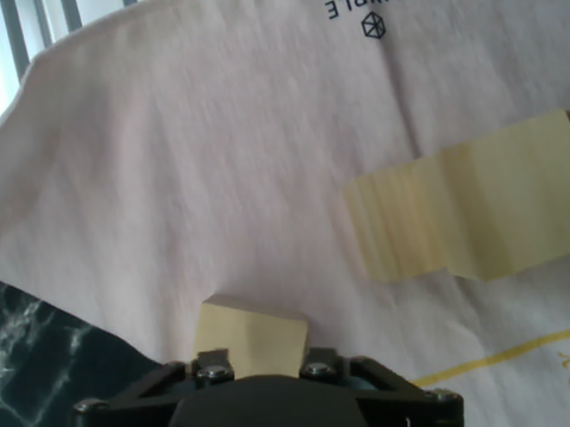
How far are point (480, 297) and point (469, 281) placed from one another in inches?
0.49

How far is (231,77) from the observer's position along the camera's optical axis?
352 mm

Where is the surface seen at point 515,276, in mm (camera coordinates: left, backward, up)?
(-147, -348, -40)

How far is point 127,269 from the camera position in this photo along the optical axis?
0.340 meters

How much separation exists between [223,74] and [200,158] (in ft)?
0.190

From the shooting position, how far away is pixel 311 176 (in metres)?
0.350

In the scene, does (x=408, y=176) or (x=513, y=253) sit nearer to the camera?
(x=513, y=253)

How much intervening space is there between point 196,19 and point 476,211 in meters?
0.221

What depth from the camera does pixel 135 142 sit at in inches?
13.63

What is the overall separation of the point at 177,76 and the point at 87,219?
109mm

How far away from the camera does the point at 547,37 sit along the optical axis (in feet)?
1.190

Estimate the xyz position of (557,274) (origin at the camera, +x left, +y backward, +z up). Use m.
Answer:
(-0.174, -0.348, -0.039)

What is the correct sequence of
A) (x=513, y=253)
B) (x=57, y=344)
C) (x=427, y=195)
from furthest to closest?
1. (x=57, y=344)
2. (x=427, y=195)
3. (x=513, y=253)

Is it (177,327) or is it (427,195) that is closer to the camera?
(427,195)

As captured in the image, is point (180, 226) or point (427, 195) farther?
point (180, 226)

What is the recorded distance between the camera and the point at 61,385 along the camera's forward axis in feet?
1.094

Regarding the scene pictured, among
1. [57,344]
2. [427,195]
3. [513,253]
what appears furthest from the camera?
[57,344]

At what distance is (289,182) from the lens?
349 mm

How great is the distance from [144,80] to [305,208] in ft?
0.439

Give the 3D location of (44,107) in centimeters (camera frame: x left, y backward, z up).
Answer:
(15.0, -33.5, 6.6)

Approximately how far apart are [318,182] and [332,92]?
0.061m

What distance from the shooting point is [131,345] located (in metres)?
0.337

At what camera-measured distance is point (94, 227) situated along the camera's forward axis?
0.341 metres
